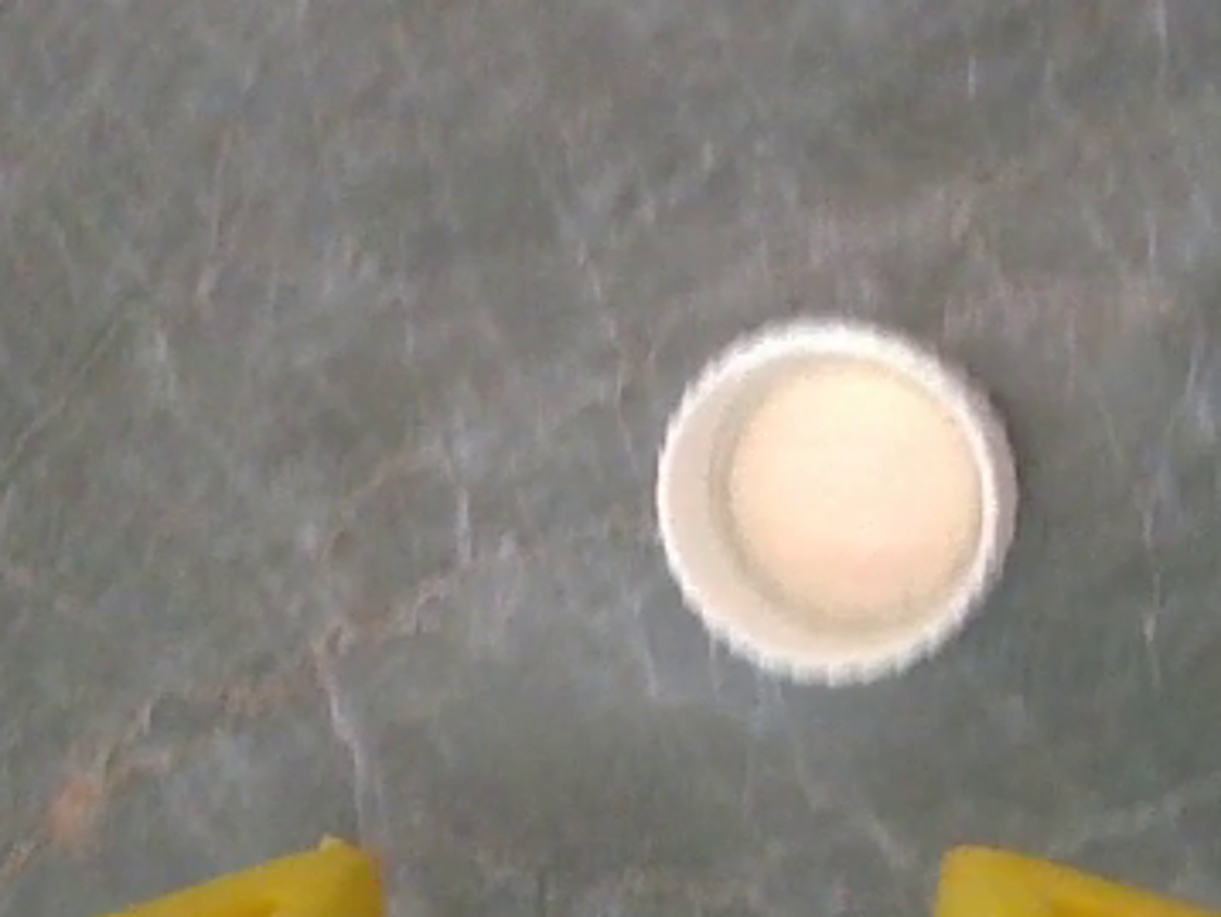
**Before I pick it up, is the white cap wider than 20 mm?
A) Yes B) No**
A) Yes

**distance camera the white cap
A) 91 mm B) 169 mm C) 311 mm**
B) 169 mm

